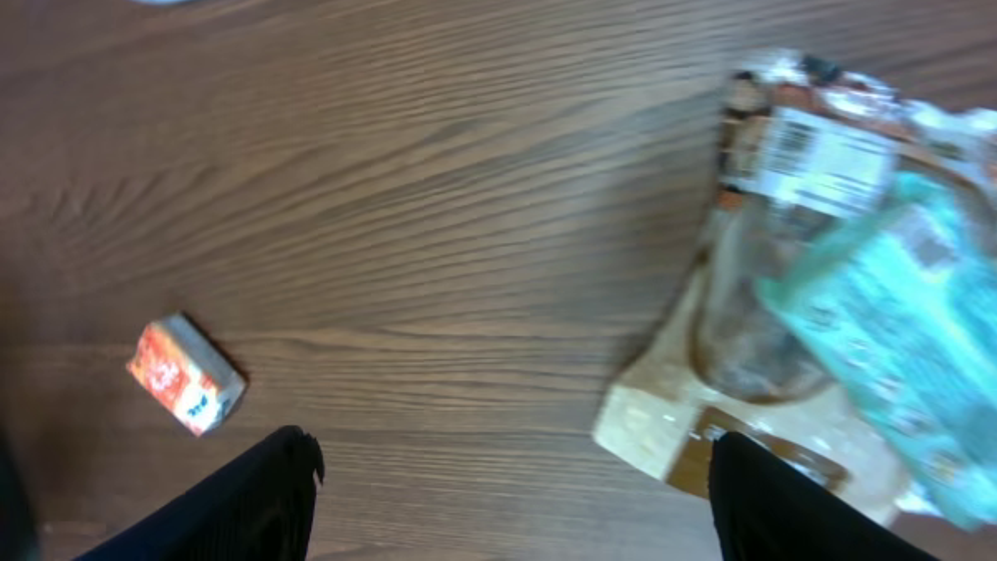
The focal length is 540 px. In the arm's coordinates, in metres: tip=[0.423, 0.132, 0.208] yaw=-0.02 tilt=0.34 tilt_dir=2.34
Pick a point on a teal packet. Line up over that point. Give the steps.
Teal packet: pixel (924, 331)
Where the gripper would land: (623, 254)
Gap right in the image ≈ 0.122 m
Gap up in the image ≈ -0.014 m
Image right, in the arm's axes = (cos(yaw), sin(yaw)) = (cos(-0.02), sin(-0.02)) = (1.000, -0.020)
Image up, in the arm's axes = (-sin(yaw), cos(yaw)) = (0.020, 1.000)
Move = gap right × image right + gap up × image up = 0.122 × (1.000, -0.020) + (-0.014) × (0.020, 1.000) = (0.122, -0.016) m
Goal = tip + move = (0.423, 0.132) + (0.122, -0.016) = (0.545, 0.116) m
Distance to move = √(0.122² + (-0.016)²) = 0.123 m
Already lined up (within 0.02 m)? 0.123 ≥ 0.02, so no
